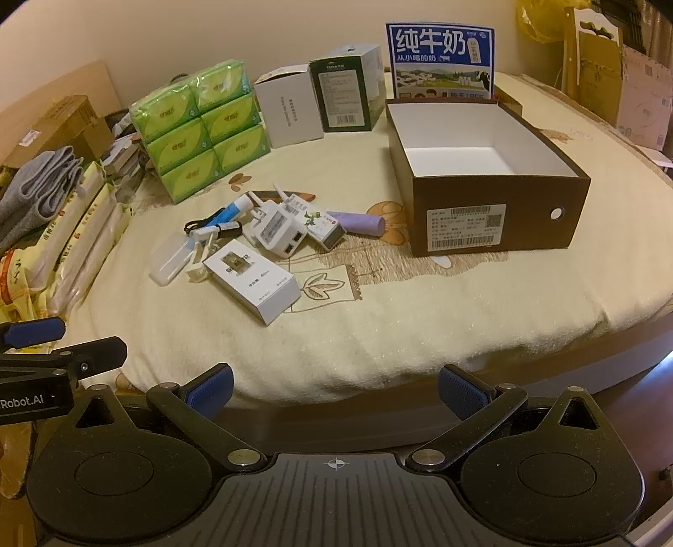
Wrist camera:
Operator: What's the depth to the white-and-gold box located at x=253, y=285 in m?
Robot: About 0.361 meters
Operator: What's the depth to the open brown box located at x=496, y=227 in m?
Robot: About 0.352 meters
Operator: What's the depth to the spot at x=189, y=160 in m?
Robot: About 0.594 meters
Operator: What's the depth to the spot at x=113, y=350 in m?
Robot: About 0.149 meters
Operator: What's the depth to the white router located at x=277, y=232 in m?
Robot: About 0.418 meters
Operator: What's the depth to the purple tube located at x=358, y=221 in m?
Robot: About 0.435 meters
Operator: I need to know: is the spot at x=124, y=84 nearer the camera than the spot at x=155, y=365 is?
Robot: No
